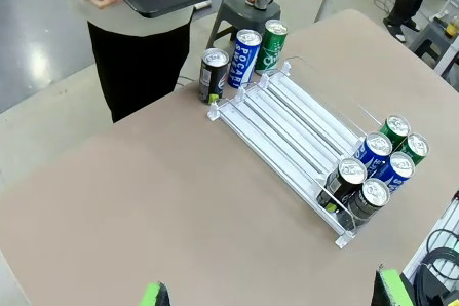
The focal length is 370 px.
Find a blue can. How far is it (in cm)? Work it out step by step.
Pixel: (376, 147)
Edges: (362, 162), (387, 137)
Span in pixels = √((387 - 362)² + (162 - 137)²) = 35 px
Real span ≈ 6.3 cm
Distance = focal length × real span / span in pixels = 370 × 6.3 / 35 = 66.6 cm
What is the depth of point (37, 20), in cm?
206.3
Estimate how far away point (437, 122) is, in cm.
91.0
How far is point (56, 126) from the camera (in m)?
1.69
